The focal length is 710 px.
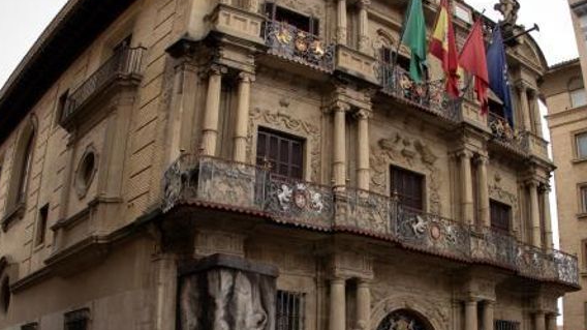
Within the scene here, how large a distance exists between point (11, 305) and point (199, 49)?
12814 mm

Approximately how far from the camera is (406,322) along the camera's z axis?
18.4 meters

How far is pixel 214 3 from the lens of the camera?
17.4m

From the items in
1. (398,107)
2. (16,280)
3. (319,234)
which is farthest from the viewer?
(16,280)

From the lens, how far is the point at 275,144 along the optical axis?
1736cm

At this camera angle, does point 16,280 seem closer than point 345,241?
No

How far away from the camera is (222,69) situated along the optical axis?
1620 centimetres

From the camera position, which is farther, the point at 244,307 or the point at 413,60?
the point at 413,60

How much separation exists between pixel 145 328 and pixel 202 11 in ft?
24.5

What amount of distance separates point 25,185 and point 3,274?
10.6 ft

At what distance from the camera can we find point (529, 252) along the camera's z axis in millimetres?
21800

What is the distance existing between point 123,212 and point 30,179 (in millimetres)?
9491

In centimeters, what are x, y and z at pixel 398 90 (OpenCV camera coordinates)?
(287, -204, 1942)

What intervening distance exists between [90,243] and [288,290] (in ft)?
16.1

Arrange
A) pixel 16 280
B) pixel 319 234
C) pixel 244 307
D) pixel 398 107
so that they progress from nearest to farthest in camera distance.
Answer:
pixel 244 307 → pixel 319 234 → pixel 398 107 → pixel 16 280

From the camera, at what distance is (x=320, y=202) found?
1634 cm

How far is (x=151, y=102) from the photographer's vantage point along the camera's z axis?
17.6m

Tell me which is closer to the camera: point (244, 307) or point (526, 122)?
point (244, 307)

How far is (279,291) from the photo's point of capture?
16.1 metres

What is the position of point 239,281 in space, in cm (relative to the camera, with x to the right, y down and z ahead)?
(-22, 47, 286)

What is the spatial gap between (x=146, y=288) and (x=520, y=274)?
11249 mm

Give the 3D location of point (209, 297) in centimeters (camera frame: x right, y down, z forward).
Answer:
(-33, 52, 283)

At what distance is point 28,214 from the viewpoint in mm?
24330
